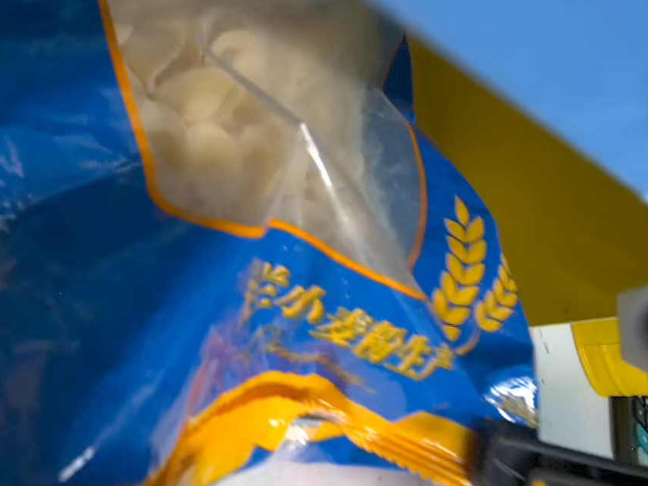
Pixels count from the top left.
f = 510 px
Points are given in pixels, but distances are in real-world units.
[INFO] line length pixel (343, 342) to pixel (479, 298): 0.061 metres
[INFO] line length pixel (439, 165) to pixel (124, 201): 0.106 metres
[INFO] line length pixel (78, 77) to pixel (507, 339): 0.138 metres
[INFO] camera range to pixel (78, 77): 0.077 metres
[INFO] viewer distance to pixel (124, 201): 0.072 metres
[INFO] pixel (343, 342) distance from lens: 0.115 metres
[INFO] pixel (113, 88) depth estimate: 0.079 metres
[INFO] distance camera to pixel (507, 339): 0.170 metres
